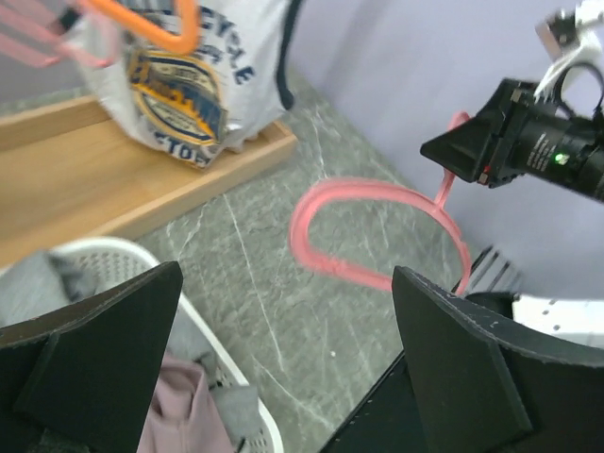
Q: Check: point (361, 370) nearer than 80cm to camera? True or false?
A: true
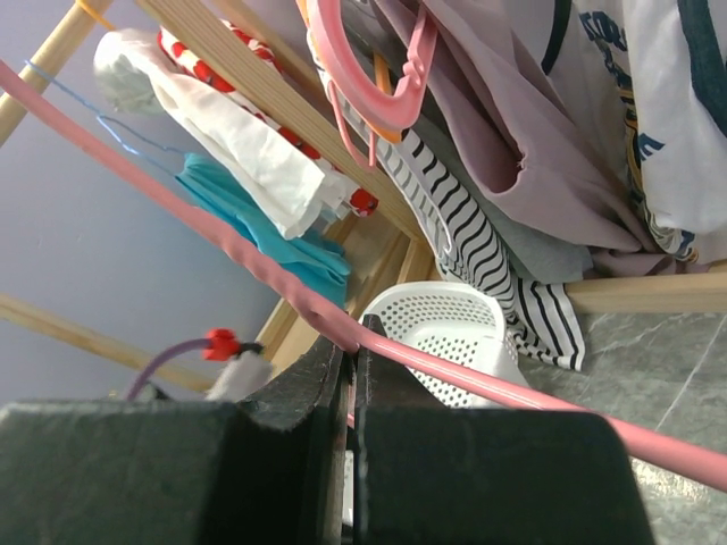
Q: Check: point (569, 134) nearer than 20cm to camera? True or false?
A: false
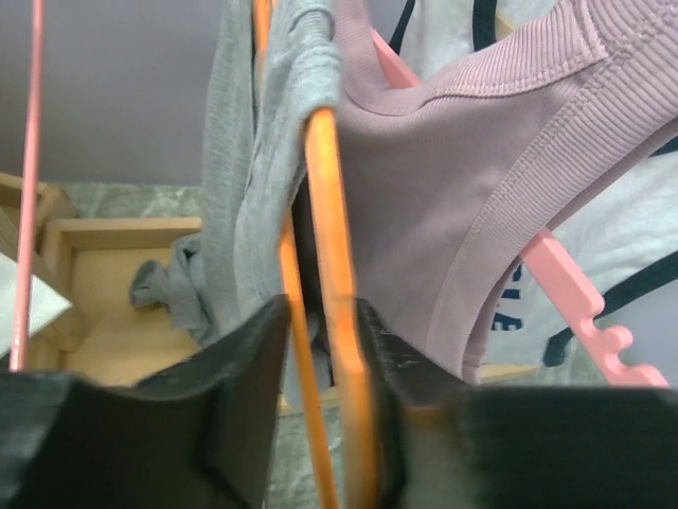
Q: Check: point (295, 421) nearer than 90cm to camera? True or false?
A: true
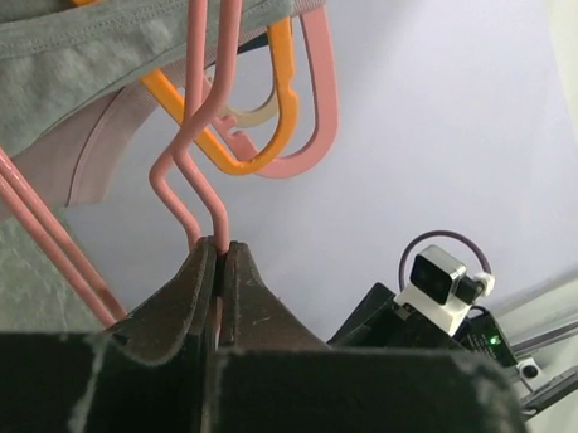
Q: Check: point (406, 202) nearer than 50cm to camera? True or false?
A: false
